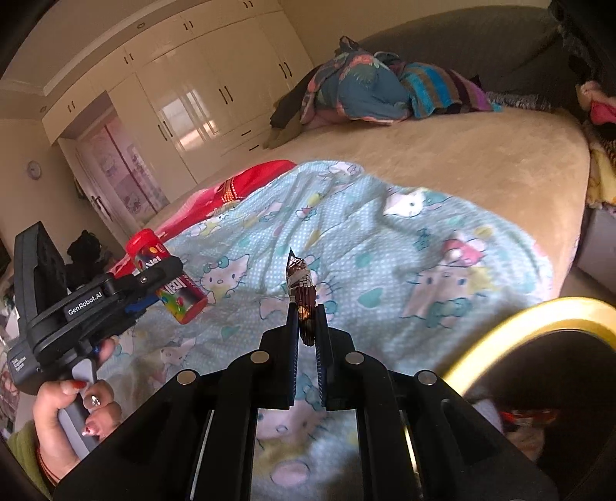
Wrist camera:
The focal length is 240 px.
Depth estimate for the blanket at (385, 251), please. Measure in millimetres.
It's about 266 millimeters away.
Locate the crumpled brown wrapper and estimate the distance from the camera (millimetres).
(300, 285), 122 millimeters
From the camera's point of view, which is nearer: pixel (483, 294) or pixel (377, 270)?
Pixel (483, 294) is in front.
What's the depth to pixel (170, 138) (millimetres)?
Around 2107 millimeters.
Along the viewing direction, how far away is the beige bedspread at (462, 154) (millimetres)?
I'd say 419 millimeters.
